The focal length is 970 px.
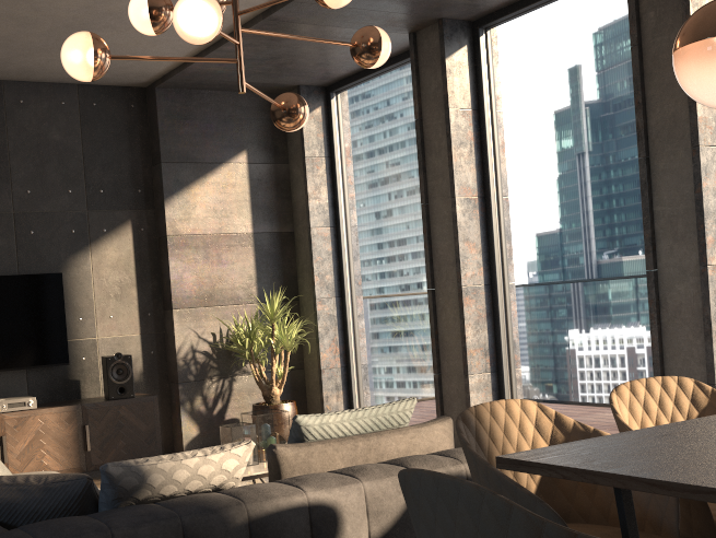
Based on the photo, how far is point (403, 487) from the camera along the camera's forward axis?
188 cm

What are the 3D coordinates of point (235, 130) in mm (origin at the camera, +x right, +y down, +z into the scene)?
(-1040, -1169, 8211)

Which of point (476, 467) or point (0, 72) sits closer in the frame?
point (476, 467)

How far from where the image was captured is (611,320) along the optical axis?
5881mm

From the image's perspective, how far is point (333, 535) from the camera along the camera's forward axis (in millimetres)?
2983

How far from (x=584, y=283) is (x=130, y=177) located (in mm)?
3820

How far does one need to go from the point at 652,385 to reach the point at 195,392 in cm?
521

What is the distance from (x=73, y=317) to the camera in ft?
24.7

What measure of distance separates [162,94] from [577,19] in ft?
11.3

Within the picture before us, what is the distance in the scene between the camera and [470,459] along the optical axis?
8.52 ft

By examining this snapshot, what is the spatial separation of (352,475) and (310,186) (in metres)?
5.24

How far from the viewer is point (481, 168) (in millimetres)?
6718

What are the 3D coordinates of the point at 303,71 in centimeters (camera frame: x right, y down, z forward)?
(-44, -156, 776)

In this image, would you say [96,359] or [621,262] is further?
[96,359]

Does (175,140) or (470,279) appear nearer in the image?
(470,279)

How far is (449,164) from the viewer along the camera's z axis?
6.61 metres

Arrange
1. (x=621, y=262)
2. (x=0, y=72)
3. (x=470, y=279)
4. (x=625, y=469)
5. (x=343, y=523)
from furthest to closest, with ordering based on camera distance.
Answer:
(x=0, y=72) > (x=470, y=279) > (x=621, y=262) > (x=343, y=523) > (x=625, y=469)

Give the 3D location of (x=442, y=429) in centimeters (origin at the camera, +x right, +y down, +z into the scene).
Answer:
(32, 60, 362)

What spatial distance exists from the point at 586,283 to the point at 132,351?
3.72 meters

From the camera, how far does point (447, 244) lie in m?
6.71

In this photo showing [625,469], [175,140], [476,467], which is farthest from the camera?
[175,140]

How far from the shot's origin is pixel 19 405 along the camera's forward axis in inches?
266

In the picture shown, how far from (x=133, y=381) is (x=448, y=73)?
10.6 feet
